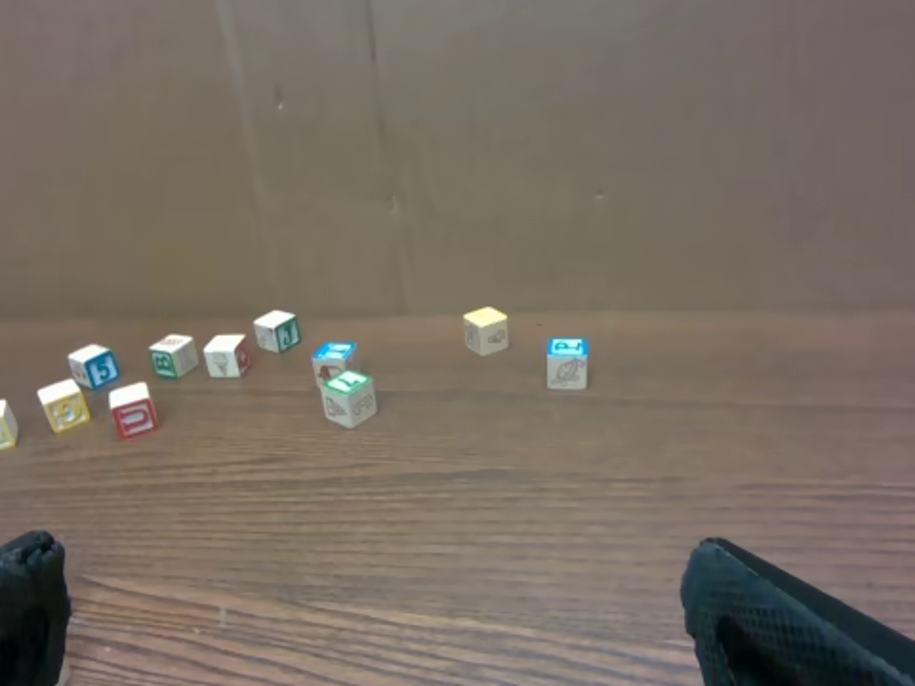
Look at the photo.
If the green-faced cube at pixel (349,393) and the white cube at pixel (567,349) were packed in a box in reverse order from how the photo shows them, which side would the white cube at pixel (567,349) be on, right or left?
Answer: Left
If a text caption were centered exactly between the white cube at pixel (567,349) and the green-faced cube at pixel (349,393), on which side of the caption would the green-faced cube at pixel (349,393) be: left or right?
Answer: Left
